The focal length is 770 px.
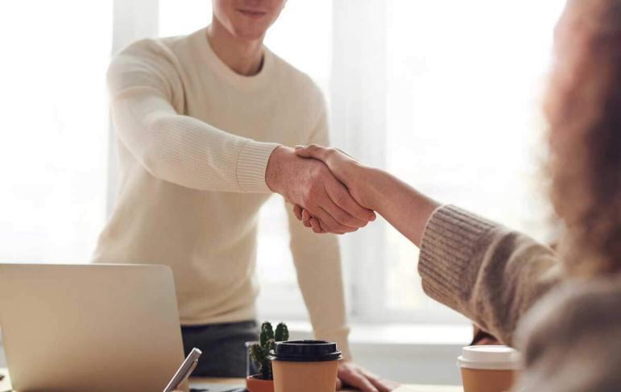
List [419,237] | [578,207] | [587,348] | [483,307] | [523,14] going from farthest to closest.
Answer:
[523,14], [419,237], [483,307], [578,207], [587,348]

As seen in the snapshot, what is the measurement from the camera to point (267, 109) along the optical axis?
2.16 m

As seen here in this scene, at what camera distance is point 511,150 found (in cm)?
294

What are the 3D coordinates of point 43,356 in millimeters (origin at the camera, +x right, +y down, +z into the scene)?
(-474, 285, 1368)

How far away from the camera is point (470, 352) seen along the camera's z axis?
1.22 m

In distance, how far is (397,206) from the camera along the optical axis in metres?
1.25

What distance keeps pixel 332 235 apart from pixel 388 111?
3.71 ft

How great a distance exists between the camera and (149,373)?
4.55 feet

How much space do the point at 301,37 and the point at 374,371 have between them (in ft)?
4.46

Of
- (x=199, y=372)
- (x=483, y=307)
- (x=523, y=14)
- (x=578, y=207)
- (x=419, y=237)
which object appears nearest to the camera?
(x=578, y=207)

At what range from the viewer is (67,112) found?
321cm

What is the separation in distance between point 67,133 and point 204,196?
4.65ft

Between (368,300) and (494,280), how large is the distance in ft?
7.61

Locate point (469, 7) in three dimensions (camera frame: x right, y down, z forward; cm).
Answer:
(63, -74, 303)

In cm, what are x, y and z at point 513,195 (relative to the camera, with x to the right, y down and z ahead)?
(77, 0, 294)

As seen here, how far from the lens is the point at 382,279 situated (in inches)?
123

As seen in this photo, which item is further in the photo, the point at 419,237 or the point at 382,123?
the point at 382,123

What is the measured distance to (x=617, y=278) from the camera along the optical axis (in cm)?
53

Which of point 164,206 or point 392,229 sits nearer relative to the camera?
point 164,206

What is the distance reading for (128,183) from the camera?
6.66 ft

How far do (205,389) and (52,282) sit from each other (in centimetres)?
35

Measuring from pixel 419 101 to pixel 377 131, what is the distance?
21 cm
